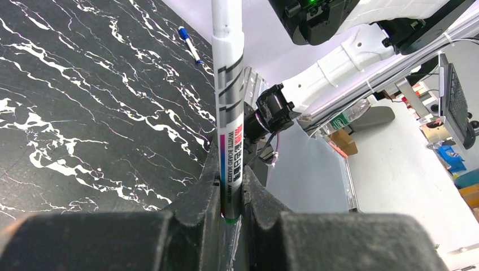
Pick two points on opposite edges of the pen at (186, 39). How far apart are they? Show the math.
True size ≈ 11.1 cm
Endpoints: (179, 26), (200, 63)
Size in pixels = sqrt((200 - 179)^2 + (63 - 26)^2) = 43 px
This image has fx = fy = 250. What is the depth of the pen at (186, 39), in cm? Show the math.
Depth = focal length * true size / size in pixels = 250 * 11.1 / 43 = 64.5 cm
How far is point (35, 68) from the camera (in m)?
0.330
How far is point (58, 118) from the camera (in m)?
0.318
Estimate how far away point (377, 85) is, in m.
0.736
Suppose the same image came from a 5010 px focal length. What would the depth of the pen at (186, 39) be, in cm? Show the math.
Depth = focal length * true size / size in pixels = 5010 * 11.1 / 43 = 1293.3 cm
